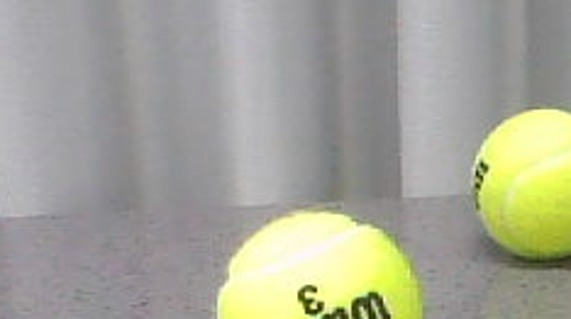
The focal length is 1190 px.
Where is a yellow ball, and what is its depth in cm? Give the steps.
Position in the image: (320, 293)
Endpoints: (218, 314), (420, 314)
Apparent span = 420 - 218 = 202 px
Physical span ≈ 6.6 cm
Depth = focal length × physical span / apparent span = 1190 × 6.6 / 202 = 38.9 cm
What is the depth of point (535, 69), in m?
0.69
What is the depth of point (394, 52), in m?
0.67
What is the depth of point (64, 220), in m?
0.68
